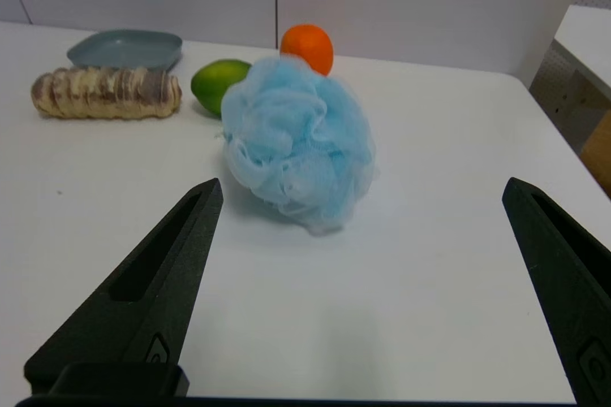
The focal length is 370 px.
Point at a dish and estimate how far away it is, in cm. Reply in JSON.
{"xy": [126, 50], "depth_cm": 54.0}
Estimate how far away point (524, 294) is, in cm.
29.3
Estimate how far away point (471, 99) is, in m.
0.53
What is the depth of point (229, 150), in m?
0.27
